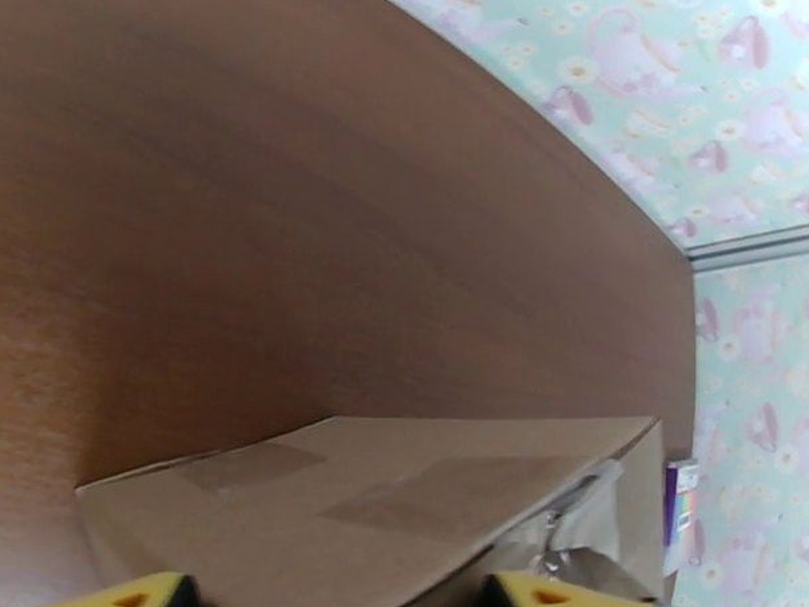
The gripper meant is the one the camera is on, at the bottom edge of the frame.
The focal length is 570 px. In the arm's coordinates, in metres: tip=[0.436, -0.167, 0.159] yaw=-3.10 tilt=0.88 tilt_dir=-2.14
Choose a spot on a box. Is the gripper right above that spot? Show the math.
Box: pixel (340, 540)
Going straight down, the gripper lands at: (356, 591)
Gap right in the image ~ 0.007 m, after correcting for the viewing angle (in raw pixels, the point is left of the landing spot)
Gap up in the image ~ 0.007 m
Image right, in the arm's axes = (cos(yaw), sin(yaw)) = (cos(-3.10), sin(-3.10)) = (-0.999, -0.042)
Image up, in the arm's axes = (-sin(yaw), cos(yaw)) = (0.042, -0.999)
Move = gap right * image right + gap up * image up = 0.007 * (-0.999, -0.042) + 0.007 * (0.042, -0.999) = (-0.007, -0.007) m
New position = tip + move = (0.436, -0.167) + (-0.007, -0.007) = (0.429, -0.174) m
Length of the move = sqrt((-0.007)**2 + (-0.007)**2) = 0.010 m
Lined up (within 0.02 m)? 0.010 < 0.02, so yes
